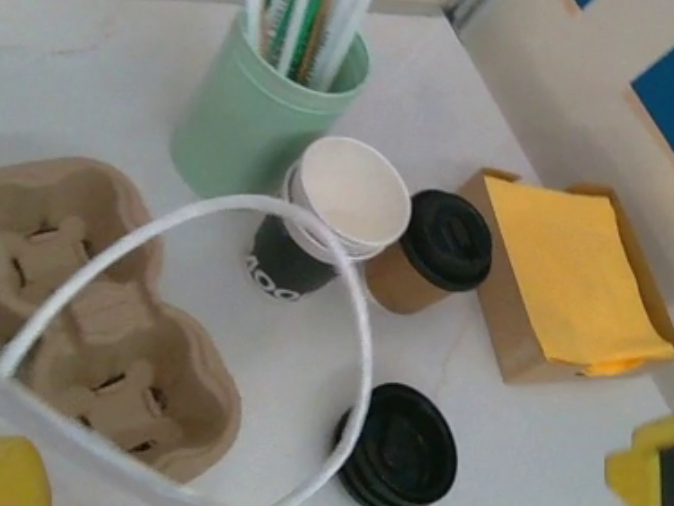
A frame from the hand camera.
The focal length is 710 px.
Of the point at (447,412) and the point at (617,251), the more distant from the viewpoint is the point at (617,251).
Of the black-sided open cup at (331,211) and the point at (555,58), the more distant from the viewpoint is the point at (555,58).
Of the point at (565,240) and the point at (276,50), the more distant from the viewpoint is the point at (565,240).
Of the point at (542,90) and the takeout coffee at (429,251), the more distant from the viewpoint is the point at (542,90).
The estimated depth of the point at (303,158) from the camera is 0.476 m.
